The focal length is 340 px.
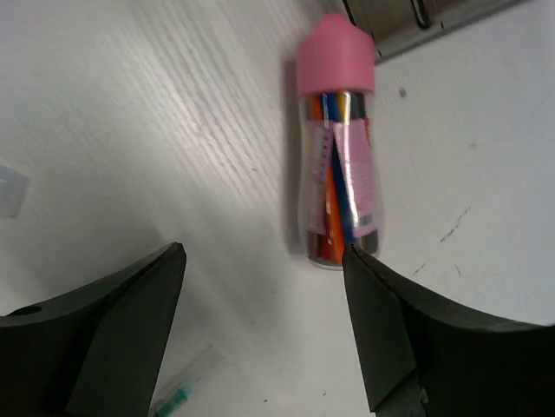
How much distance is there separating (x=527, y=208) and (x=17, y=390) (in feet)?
1.105

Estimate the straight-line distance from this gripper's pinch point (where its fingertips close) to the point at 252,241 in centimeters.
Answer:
6.0

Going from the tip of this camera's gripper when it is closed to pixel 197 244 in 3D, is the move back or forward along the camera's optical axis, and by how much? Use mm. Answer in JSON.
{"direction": "forward", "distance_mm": 48}

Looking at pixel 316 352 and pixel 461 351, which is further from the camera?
pixel 316 352

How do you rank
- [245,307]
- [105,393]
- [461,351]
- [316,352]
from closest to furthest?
[461,351] < [105,393] < [245,307] < [316,352]

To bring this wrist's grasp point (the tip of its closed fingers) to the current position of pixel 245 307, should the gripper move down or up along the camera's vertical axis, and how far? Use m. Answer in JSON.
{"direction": "down", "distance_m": 0.042}

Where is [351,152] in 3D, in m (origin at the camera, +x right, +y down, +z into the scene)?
(0.034, -0.029, 0.159)

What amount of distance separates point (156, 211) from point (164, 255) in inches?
2.79

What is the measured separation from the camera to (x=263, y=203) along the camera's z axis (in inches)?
8.14

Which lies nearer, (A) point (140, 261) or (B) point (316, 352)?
(A) point (140, 261)

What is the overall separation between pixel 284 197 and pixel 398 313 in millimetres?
134

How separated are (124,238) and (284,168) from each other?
99mm

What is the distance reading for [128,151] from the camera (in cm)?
17.9

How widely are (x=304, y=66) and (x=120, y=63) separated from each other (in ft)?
0.308

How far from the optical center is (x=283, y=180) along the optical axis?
20.8 centimetres

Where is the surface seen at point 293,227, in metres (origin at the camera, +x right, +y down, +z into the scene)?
(0.010, 0.008, 0.216)

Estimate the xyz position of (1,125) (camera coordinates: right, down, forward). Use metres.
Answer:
(-0.132, -0.042, 0.160)

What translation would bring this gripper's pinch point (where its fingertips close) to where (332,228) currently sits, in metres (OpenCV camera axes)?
(0.033, -0.010, 0.015)

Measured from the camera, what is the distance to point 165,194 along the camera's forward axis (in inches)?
7.41

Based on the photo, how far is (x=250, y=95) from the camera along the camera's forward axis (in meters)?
0.194

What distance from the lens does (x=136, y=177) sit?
0.182 m

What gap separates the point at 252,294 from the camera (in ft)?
0.701

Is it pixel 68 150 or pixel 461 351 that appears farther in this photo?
pixel 68 150

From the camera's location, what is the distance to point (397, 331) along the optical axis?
0.084m

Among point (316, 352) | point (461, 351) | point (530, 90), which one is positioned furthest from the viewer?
point (530, 90)

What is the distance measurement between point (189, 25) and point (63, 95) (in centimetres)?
7.3

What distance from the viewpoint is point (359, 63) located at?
0.152 meters
